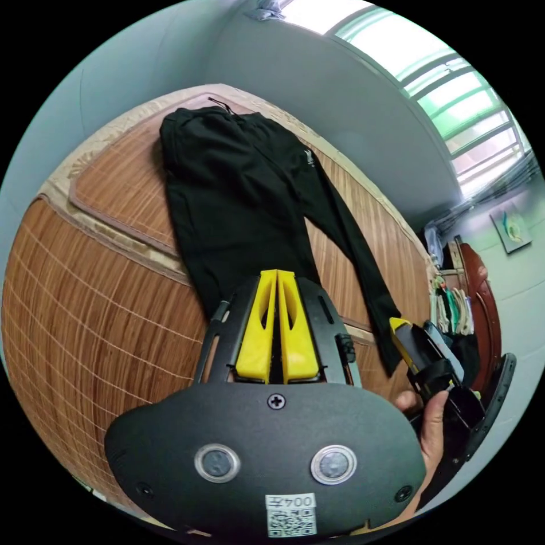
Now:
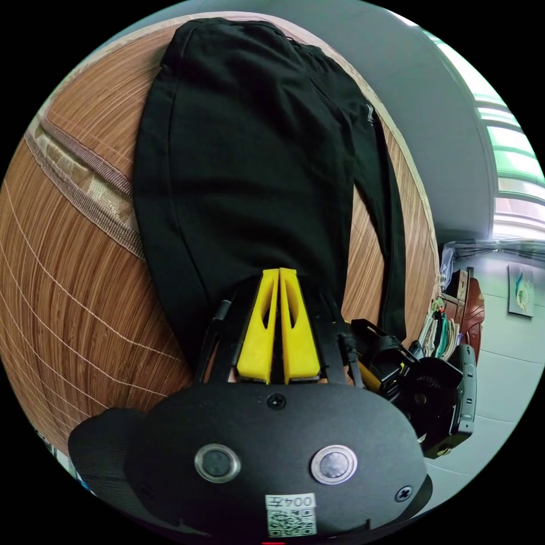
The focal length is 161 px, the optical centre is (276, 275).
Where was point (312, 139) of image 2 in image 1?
[270, 203]
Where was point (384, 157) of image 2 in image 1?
[327, 189]
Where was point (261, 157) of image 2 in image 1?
[244, 225]
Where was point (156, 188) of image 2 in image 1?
[194, 253]
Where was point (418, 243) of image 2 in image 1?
[387, 239]
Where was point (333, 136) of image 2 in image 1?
[282, 195]
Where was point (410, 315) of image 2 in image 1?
[405, 300]
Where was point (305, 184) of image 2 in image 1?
[273, 232]
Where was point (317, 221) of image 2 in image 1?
[287, 251]
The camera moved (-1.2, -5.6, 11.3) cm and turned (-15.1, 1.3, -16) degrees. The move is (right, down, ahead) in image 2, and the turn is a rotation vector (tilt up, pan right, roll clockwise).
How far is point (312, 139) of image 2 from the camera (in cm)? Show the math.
Same point in image 1: (270, 203)
Lens distortion: too large to triangulate
Depth by eye ≈ 15.8 cm
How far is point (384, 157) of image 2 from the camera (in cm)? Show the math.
Same point in image 1: (327, 189)
Lens distortion: too large to triangulate
Depth by eye ≈ 26.1 cm
